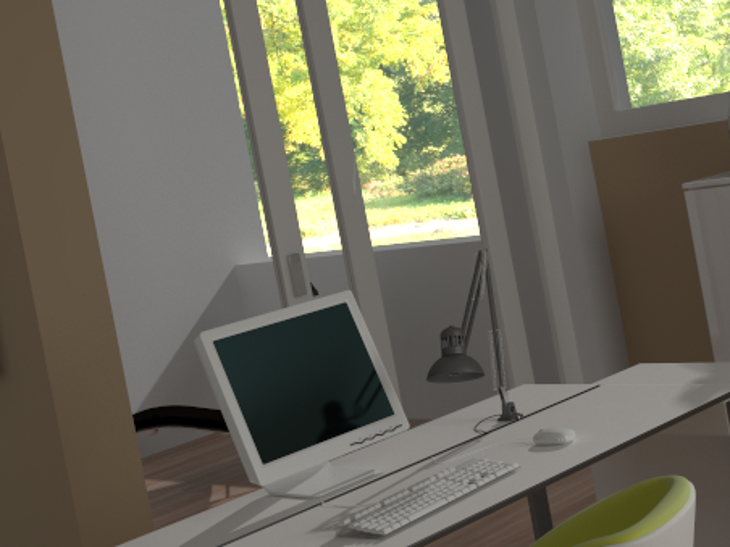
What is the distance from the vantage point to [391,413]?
3.60 m

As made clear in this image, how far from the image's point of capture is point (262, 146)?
17.2 ft

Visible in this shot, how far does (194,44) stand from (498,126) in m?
2.86

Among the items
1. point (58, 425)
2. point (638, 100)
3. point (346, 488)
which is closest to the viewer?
point (346, 488)

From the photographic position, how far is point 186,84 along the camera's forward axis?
8.37m

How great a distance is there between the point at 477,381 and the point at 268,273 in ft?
8.63

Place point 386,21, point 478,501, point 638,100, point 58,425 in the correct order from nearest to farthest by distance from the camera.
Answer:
1. point 478,501
2. point 58,425
3. point 386,21
4. point 638,100

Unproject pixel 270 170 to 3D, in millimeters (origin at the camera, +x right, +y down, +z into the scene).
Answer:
(-341, -381, 5260)

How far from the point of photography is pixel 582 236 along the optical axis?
623cm

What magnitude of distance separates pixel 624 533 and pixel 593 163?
416 cm

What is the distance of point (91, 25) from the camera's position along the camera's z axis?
7.99 meters

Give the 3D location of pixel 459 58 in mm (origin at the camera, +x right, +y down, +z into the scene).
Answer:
(393, -900, 5907)

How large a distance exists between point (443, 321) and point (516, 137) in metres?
0.95

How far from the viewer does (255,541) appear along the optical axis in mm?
3152

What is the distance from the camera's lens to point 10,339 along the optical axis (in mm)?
4703

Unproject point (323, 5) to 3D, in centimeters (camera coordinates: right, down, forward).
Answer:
(-16, -104, 548)

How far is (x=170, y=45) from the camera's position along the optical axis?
27.3ft

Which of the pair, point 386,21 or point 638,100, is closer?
point 386,21

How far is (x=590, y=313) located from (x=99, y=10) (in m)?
3.45

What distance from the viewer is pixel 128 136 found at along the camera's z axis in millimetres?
8109

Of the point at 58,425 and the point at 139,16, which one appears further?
the point at 139,16

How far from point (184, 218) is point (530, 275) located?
2.76 metres
